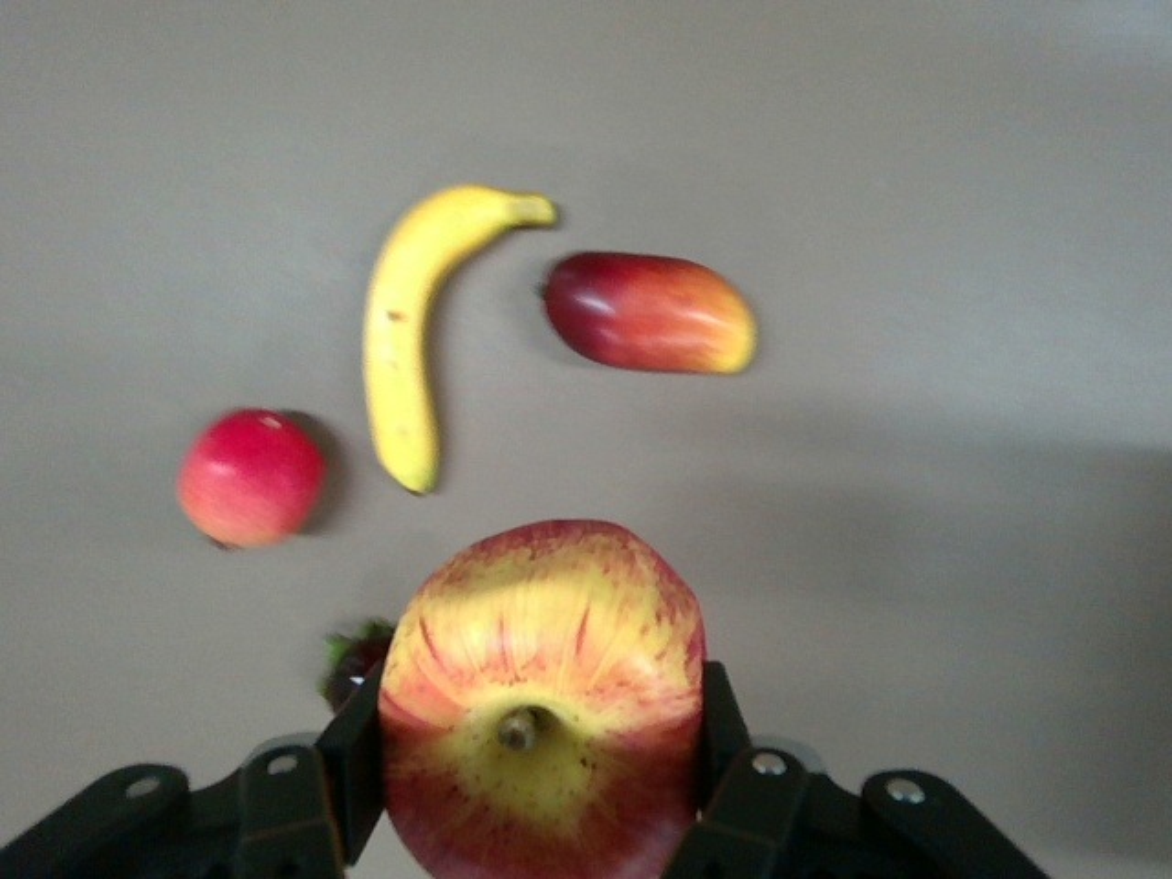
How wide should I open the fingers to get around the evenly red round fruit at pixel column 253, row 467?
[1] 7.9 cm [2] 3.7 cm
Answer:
1
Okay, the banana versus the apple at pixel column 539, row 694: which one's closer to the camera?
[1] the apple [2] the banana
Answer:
1
